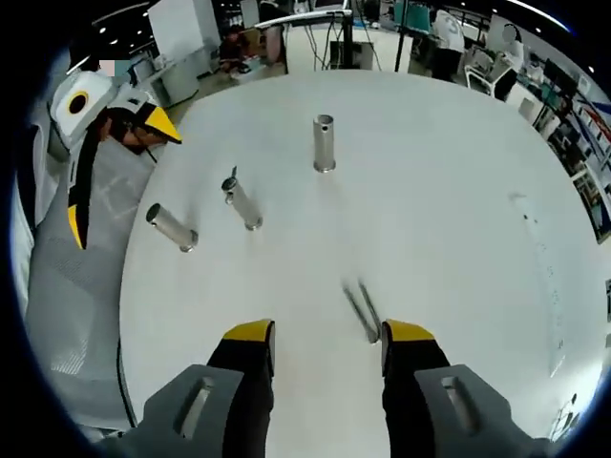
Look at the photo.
**How long would a straight line from the white table at <458, 172> to pixel <303, 102> be?**
272 mm

**How long would a straight line from pixel <379, 214> to pixel <152, 183> be?**
336 mm

**How long would a straight line from pixel <401, 157> to pixel <217, 215> be?**
225 mm

**How long would a straight line from pixel <203, 328> to pixel <239, 229> be?**
101 mm

**From where this photo was taken, how far away is pixel <401, 157>?**
223 mm

**Quick one: depth of the white table at <458, 172>?**
212 mm

**Would you say pixel <303, 102> sits under 200 mm away from the camera?**
no

